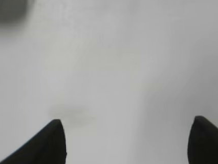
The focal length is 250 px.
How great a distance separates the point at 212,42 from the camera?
31.5 cm

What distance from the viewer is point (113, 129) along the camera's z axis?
343mm

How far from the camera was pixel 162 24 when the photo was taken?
1.039 ft

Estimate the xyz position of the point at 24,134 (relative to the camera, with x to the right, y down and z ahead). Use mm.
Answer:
(-114, 71, 353)

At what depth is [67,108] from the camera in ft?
1.13

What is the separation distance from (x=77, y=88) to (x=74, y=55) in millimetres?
44

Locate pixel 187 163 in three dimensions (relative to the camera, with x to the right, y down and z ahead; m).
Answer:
(0.109, 0.114, 0.342)

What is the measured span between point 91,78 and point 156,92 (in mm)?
89

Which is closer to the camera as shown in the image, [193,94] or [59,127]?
[59,127]

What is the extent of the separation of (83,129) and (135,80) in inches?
3.89

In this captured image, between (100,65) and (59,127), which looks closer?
(59,127)

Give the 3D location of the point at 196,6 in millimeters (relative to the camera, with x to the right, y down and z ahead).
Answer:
(110, -95, 310)

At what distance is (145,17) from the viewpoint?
31.7 centimetres

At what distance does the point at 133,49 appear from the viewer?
12.77 inches

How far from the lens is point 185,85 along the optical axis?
32.6cm

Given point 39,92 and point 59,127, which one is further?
point 39,92

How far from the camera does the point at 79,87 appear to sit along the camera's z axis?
1.108 ft

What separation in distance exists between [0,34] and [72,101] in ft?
0.41

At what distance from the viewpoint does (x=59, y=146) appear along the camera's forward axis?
0.362 feet

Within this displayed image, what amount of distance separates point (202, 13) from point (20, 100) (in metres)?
0.26
